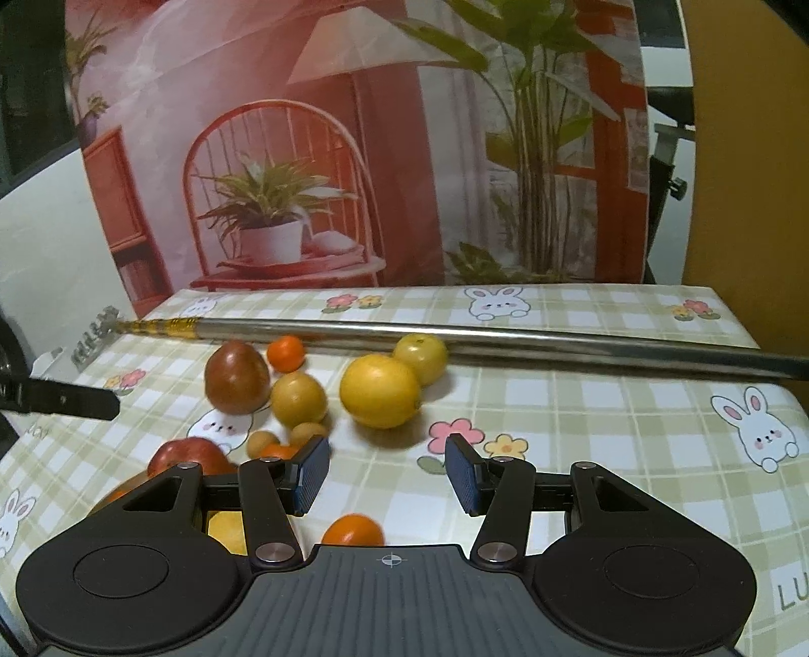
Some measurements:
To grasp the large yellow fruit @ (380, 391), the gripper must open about 60 mm.
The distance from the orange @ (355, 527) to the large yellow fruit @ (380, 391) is 103 mm.
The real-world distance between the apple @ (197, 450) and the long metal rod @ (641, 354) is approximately 352 mm.
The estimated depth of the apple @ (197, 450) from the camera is 211 mm.
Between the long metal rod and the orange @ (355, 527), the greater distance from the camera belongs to the long metal rod.
